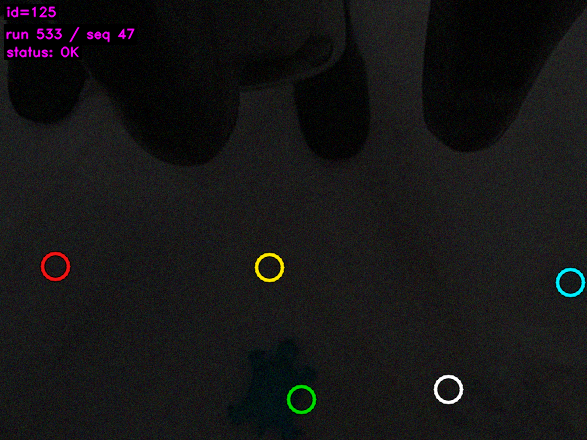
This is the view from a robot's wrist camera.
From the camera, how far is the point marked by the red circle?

68 centimetres.

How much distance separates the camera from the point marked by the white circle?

63 centimetres.

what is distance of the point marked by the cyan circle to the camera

62 centimetres.

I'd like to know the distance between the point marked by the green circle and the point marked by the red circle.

27 centimetres.

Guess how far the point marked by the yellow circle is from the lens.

65 centimetres.

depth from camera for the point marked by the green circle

65 centimetres.

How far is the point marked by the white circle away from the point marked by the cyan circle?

16 centimetres.

